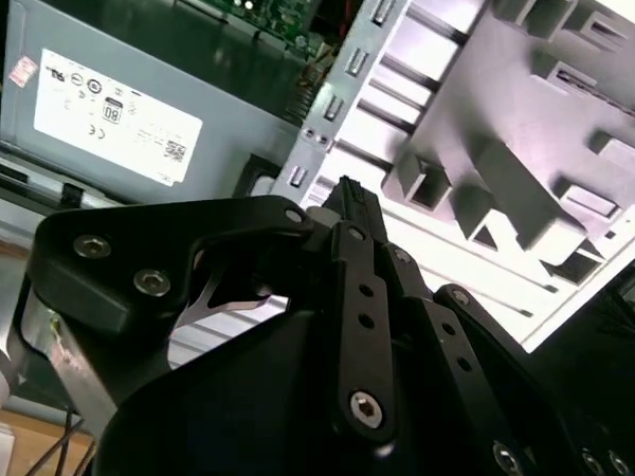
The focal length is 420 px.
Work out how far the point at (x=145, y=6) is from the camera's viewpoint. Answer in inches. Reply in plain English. Estimated at 9.9 in.
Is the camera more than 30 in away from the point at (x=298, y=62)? No
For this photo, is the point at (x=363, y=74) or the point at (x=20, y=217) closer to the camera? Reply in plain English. The point at (x=363, y=74) is closer to the camera.
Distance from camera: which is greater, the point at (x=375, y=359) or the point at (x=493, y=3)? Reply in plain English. That's the point at (x=493, y=3).
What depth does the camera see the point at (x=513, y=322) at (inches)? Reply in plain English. 18.6 in.
